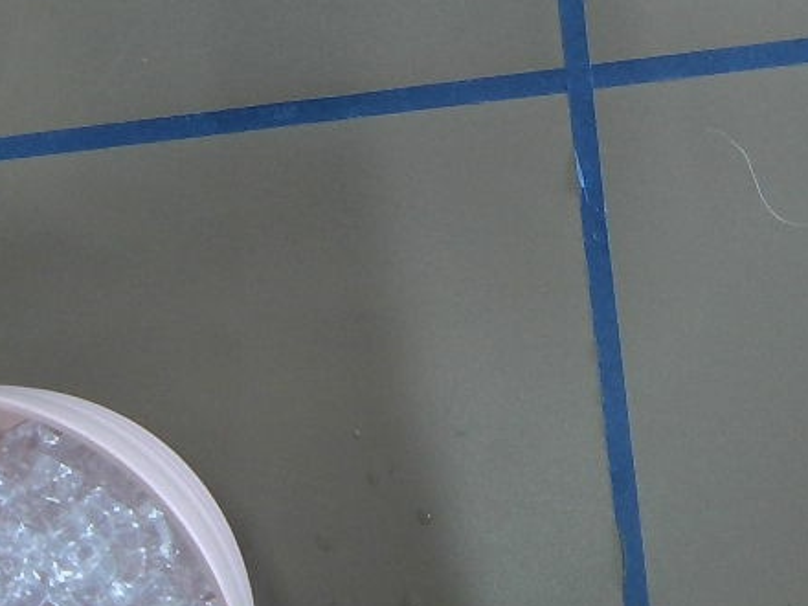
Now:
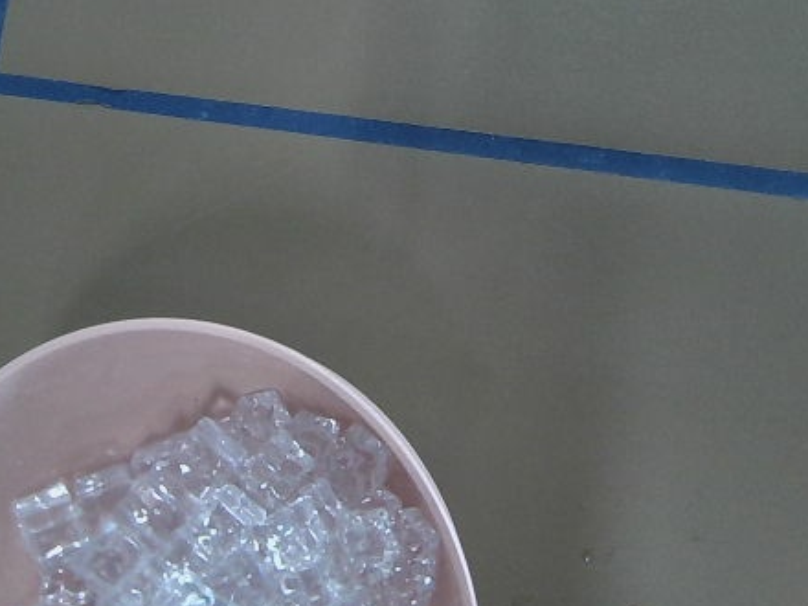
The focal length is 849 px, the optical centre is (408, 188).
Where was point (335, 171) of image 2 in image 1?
[46, 189]
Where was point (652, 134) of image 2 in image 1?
[335, 77]
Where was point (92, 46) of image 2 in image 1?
out of view
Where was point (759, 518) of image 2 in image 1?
[511, 402]
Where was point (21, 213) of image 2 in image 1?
out of view
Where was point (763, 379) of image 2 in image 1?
[485, 277]
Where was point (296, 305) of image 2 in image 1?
[44, 329]
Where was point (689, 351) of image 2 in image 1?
[416, 270]
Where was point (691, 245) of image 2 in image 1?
[394, 172]
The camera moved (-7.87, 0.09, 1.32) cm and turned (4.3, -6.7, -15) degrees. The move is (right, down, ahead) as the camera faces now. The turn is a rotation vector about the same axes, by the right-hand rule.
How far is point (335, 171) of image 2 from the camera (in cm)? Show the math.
Same point in image 1: (46, 189)
Lens distortion: small
Without the rotation = (46, 189) rotated by (-4.3, 6.7, 15) degrees = (161, 173)
Shift in x = 161 - 335 = -174 px
Pixels from centre = 161 - 408 = -247 px
Depth = (focal length * move right - pixels from centre * move ahead) / shift = (849 * (-7.87) - (-247) * 1.32) / (-174) = (-6681.63 - (-326.04)) / (-174) = -6355.59 / (-174) = 36.5 cm
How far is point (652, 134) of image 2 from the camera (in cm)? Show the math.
Same point in image 1: (335, 77)
Lens distortion: small
Without the rotation = (335, 77) rotated by (-4.3, 6.7, 15) degrees = (456, 139)
Shift in x = 456 - 652 = -196 px
Pixels from centre = 456 - 408 = 48 px
Depth = (focal length * move right - pixels from centre * move ahead) / shift = (849 * (-7.87) - 48 * 1.32) / (-196) = (-6681.63 - 63.36) / (-196) = -6744.99 / (-196) = 34.4 cm
